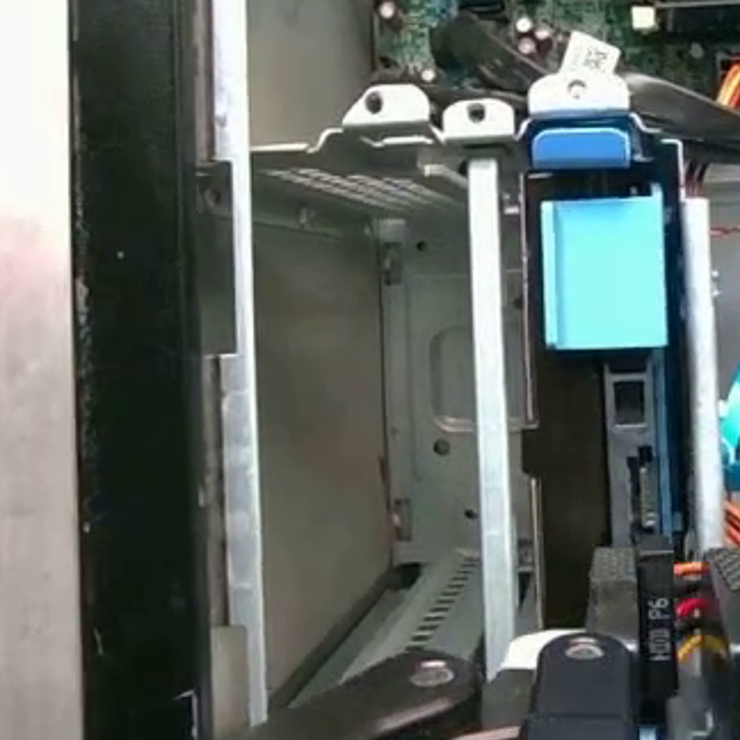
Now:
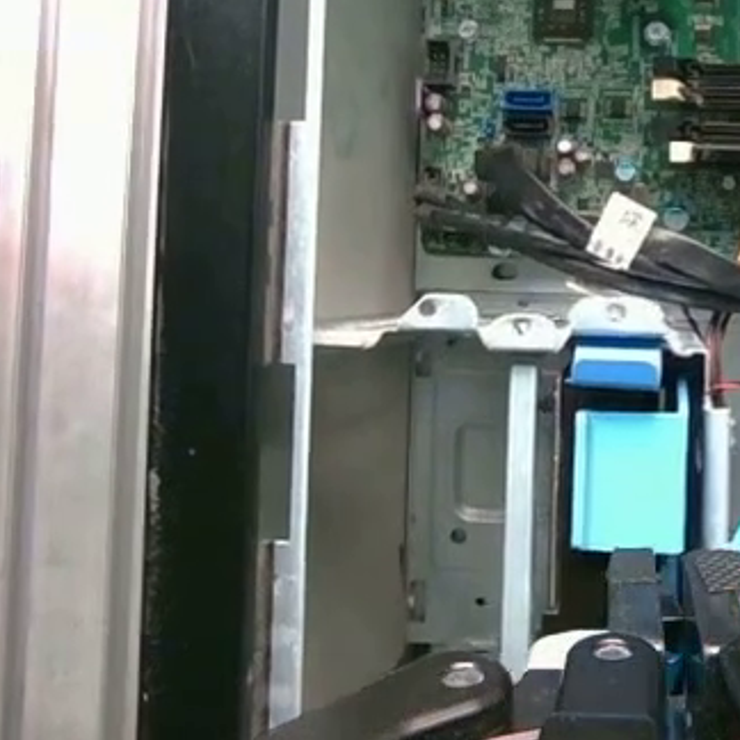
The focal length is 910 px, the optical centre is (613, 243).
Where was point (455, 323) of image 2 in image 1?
[405, 116]
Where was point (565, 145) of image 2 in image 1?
[524, 24]
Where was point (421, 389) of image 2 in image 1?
[392, 297]
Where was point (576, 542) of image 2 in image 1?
[551, 340]
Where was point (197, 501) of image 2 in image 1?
[130, 310]
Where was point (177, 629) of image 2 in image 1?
[115, 451]
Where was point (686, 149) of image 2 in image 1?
[649, 13]
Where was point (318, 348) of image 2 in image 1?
[256, 157]
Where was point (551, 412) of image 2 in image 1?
[515, 211]
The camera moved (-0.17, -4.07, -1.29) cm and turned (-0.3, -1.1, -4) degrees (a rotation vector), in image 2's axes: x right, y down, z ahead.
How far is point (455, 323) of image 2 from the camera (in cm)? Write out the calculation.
In image 1: (405, 116)
Lens distortion: small
Corrected for the turn = (405, 116) rotated by (0.3, 1.1, 4) degrees = (433, 98)
Shift in y = 98 - 323 = -225 px
Pixels from centre = 98 - 243 = -145 px
Depth = (focal length * move down - pixels from centre * move ahead) / shift = (910 * (-4.07) - (-145) * (-1.29)) / (-225) = (-3703.7 - 187.05) / (-225) = -3890.75 / (-225) = 17.3 cm
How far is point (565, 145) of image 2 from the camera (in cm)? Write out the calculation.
In image 1: (524, 24)
Lens distortion: small
Corrected for the turn = (524, 24) rotated by (0.3, 1.1, 4) degrees = (557, 14)
Shift in y = 14 - 145 = -131 px
Pixels from centre = 14 - 243 = -229 px
Depth = (focal length * move down - pixels from centre * move ahead) / shift = (910 * (-4.07) - (-229) * (-1.29)) / (-131) = (-3703.7 - 295.41) / (-131) = -3999.11 / (-131) = 30.5 cm
